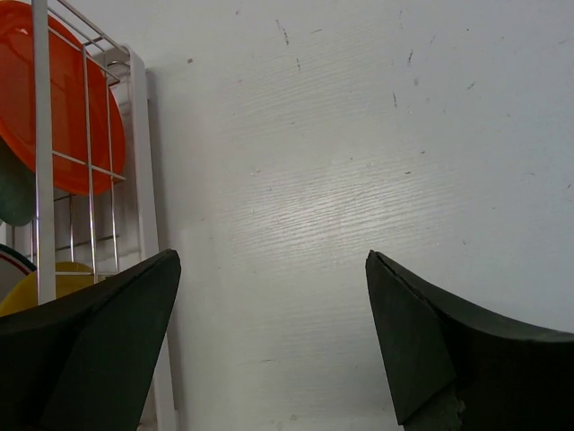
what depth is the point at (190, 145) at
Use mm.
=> about 373 millimeters
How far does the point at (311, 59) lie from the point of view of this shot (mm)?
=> about 348 millimeters
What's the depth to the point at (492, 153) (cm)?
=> about 28.8 centimeters
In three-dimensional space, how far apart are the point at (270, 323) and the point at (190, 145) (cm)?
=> about 20.2 centimeters
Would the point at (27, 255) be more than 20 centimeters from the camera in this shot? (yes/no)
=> yes
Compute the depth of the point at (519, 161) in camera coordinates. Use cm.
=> about 28.2 centimeters
